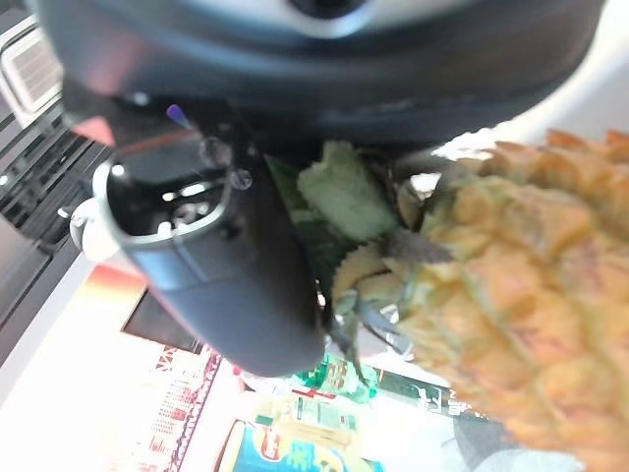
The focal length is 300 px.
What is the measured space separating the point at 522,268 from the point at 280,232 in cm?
5.2

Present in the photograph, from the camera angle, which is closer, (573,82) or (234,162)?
(234,162)

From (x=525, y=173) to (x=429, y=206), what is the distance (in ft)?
0.076

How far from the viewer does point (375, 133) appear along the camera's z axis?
0.061m

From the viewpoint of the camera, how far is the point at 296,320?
0.074 m

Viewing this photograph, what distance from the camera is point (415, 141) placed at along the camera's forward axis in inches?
2.51

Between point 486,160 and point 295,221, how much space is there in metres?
0.053

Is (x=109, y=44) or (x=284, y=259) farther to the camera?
(x=284, y=259)

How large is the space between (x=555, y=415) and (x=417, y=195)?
0.059 meters

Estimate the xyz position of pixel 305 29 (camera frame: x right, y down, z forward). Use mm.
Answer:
(-1, -31, 43)

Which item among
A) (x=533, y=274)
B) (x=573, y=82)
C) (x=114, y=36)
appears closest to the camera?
(x=114, y=36)

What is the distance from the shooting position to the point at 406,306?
72 millimetres

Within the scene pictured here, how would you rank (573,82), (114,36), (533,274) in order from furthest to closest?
(573,82), (533,274), (114,36)

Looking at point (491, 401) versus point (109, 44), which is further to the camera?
point (491, 401)

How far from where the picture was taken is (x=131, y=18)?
41 mm

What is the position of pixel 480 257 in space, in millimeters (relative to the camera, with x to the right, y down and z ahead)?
(38, 3, 66)

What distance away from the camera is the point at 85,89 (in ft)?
0.163

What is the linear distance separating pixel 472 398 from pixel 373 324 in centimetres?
3.0

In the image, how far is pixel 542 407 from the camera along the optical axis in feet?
0.213

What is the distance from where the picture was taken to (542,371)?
0.204 ft

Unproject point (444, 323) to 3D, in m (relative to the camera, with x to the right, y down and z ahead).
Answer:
(0.031, 0.018, 0.069)

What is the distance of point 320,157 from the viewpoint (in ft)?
0.229
